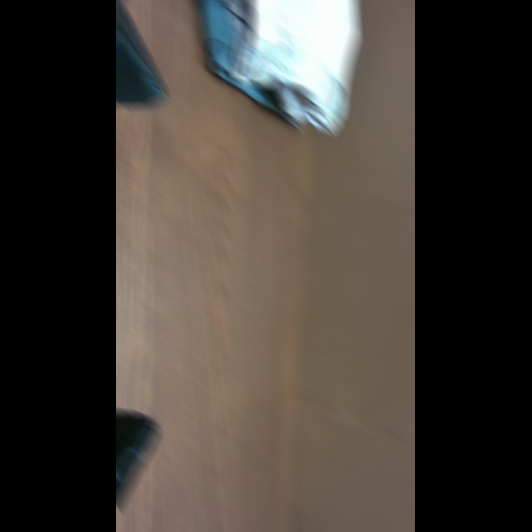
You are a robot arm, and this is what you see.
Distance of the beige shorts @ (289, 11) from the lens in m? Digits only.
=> 0.320
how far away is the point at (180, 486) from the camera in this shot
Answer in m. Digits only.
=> 0.370
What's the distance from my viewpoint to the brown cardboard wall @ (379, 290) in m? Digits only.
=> 0.549
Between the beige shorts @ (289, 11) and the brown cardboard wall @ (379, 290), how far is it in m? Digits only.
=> 0.411
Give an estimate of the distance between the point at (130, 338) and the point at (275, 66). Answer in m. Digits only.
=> 0.309
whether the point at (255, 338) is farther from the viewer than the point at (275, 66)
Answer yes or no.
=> yes
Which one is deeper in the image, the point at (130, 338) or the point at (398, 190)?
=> point at (398, 190)
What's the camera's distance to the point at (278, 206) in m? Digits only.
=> 0.511
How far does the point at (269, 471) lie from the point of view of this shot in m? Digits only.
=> 0.567
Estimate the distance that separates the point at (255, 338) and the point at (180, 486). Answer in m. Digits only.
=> 0.203
